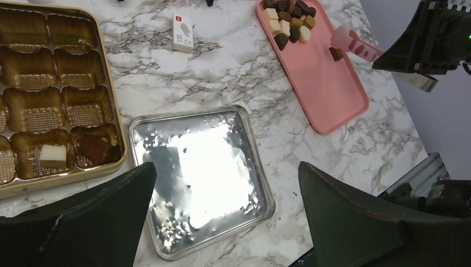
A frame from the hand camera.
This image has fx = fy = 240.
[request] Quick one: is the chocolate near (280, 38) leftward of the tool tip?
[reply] no
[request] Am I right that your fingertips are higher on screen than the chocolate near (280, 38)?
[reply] no
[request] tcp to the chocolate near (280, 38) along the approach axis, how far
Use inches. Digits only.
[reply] 14.7
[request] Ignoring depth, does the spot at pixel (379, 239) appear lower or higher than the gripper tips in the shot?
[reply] lower
